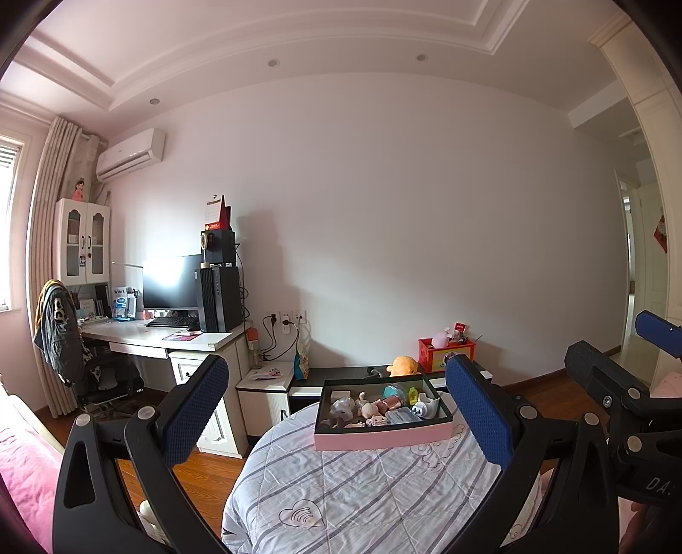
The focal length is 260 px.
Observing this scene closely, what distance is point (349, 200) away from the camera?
5.427 feet

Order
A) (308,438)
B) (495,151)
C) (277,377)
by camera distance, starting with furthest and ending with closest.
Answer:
(495,151) > (277,377) > (308,438)

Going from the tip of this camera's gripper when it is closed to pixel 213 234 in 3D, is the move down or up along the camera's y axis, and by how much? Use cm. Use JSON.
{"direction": "up", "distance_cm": 30.1}

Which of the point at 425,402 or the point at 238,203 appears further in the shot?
the point at 238,203

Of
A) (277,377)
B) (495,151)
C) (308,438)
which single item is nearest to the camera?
(308,438)

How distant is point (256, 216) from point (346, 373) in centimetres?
118.1

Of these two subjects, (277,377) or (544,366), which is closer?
(277,377)

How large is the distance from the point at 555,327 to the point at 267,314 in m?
2.32

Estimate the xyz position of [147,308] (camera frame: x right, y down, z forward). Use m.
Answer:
(-1.352, 0.205, 1.541)

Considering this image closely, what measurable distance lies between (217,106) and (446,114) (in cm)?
183.8

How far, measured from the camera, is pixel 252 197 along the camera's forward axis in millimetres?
1676

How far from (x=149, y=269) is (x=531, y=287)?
9.400ft

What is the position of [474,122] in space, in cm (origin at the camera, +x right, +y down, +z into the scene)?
(111.0, -125.1, 159.0)

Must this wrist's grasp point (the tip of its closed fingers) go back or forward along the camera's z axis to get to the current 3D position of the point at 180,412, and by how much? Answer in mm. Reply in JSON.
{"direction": "back", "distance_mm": 64}

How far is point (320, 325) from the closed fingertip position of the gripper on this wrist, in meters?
1.58

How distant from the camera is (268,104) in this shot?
1646 millimetres

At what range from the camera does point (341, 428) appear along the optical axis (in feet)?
1.49

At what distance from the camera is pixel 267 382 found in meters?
1.36

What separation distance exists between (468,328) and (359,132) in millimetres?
1569

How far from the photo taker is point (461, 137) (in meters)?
1.60

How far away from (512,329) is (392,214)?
1257 millimetres

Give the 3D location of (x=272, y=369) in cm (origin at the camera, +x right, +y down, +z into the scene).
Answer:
(-37.8, 53.8, 149.0)

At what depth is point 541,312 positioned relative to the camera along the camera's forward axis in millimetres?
1620

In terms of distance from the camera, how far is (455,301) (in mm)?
1647

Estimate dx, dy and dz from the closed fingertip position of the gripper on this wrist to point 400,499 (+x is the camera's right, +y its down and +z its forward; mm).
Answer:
(104, 311, 166)

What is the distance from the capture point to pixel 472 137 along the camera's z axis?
1.60m
